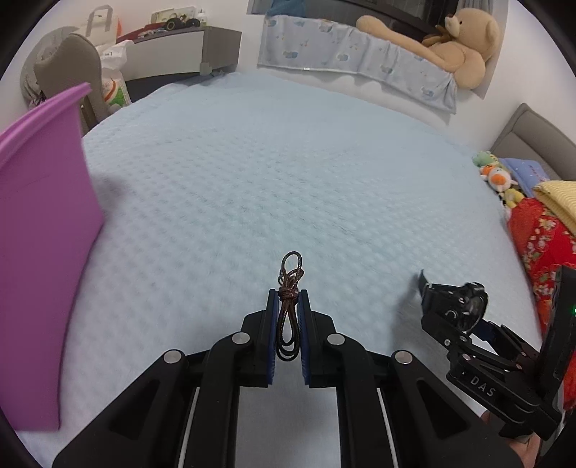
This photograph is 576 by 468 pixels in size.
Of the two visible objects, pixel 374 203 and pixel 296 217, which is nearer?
pixel 296 217

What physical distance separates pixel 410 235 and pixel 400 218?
0.118 feet

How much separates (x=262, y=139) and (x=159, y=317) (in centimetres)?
36.7

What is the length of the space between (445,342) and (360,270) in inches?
5.38

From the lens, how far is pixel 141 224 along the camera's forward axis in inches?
9.12

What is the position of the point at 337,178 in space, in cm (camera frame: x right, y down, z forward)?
(8.6, -10.9, 36.6)

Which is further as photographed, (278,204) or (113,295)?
(278,204)

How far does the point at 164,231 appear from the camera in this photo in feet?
0.762

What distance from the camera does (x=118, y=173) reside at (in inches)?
10.99

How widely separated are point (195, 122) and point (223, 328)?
46.0cm

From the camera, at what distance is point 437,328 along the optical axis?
0.461 feet

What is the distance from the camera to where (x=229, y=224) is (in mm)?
256

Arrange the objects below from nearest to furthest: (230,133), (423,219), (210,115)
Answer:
(423,219) → (230,133) → (210,115)

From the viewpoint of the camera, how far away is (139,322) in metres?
0.163

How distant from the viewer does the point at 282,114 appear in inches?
20.72

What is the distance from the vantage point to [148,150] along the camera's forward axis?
0.330 m

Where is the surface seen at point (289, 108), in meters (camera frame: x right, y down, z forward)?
(0.002, -0.390, 0.569)

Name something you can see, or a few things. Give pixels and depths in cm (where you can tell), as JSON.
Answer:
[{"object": "brown cord necklace", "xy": [289, 288]}, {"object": "red floral cloth", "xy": [544, 245]}, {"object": "grey chair", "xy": [68, 68]}, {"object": "light blue bedspread", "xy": [270, 180], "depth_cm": 32.5}, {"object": "purple bin", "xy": [40, 234]}]
